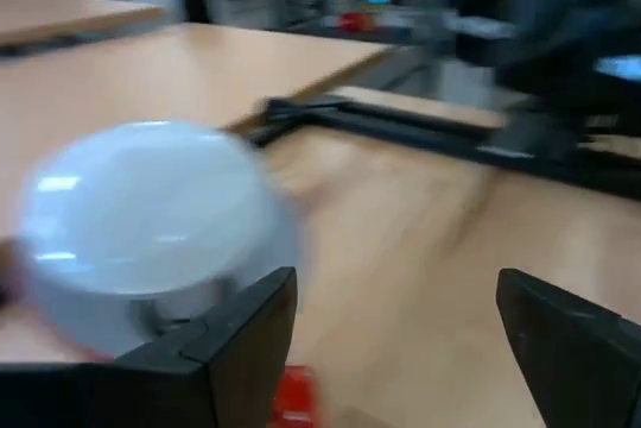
gripper lateral delta to the bulb seen at (148,243) - Left by 9.8 cm
gripper approach offset of the bulb seen at (148,243) - 4.6 cm
